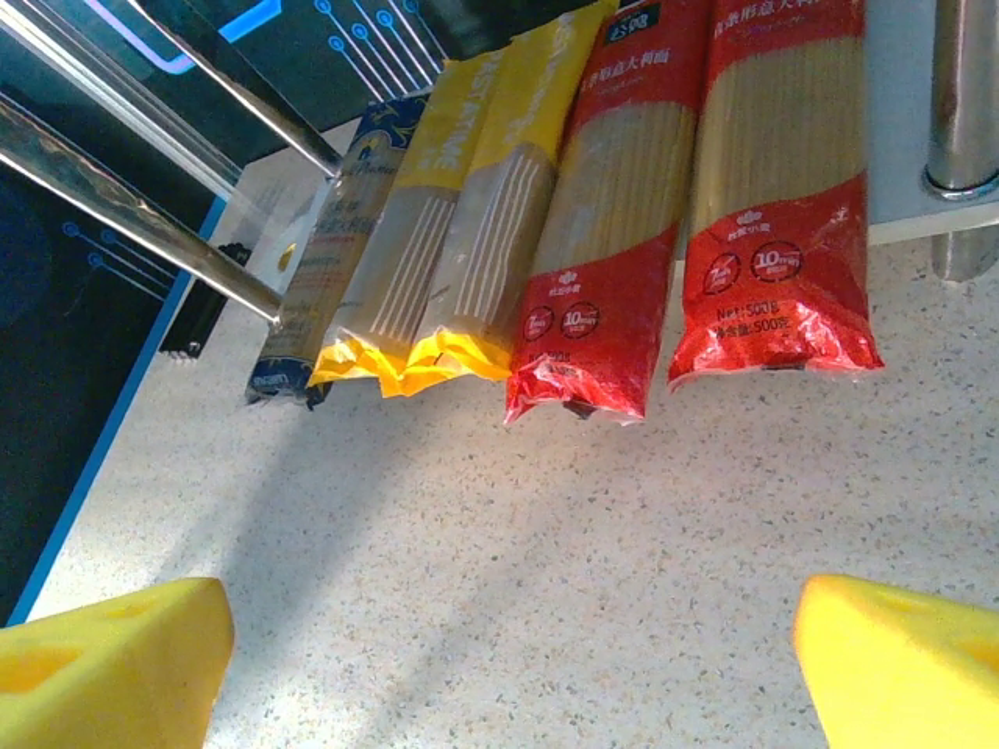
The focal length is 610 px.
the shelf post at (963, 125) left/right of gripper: Right.
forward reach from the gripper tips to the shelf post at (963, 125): 7.3 inches.
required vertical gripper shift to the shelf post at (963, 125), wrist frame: Up 2.3 inches.
